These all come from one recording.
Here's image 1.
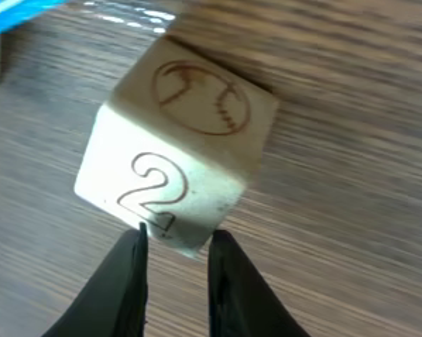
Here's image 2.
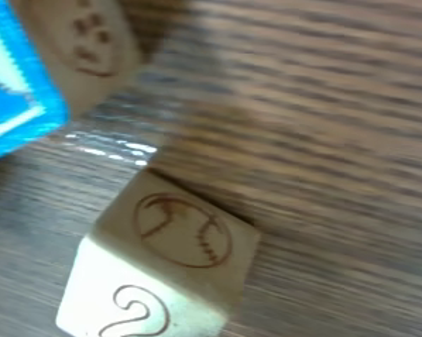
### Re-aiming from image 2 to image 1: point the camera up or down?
Down

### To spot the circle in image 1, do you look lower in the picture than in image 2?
No

